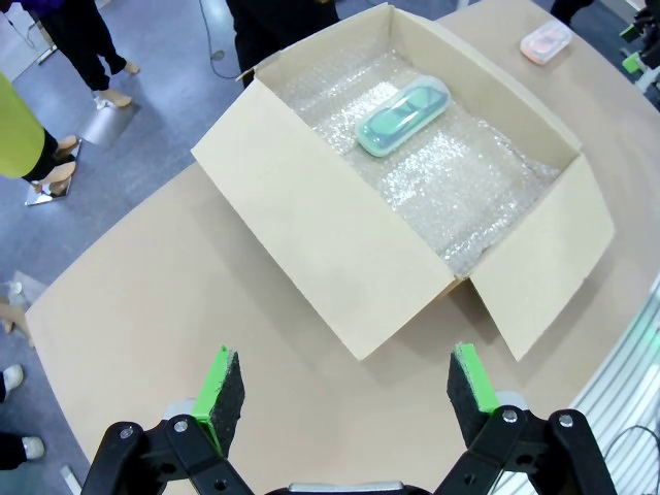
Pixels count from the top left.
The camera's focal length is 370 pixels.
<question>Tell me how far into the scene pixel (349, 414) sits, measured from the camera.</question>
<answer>40.5 cm</answer>
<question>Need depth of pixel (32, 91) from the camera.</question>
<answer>188.5 cm</answer>
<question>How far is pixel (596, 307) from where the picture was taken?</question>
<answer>42.6 cm</answer>
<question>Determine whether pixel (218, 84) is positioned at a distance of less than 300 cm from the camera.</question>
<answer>Yes</answer>
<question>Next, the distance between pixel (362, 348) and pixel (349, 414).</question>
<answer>10.1 cm</answer>
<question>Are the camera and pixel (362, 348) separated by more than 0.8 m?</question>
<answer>No</answer>
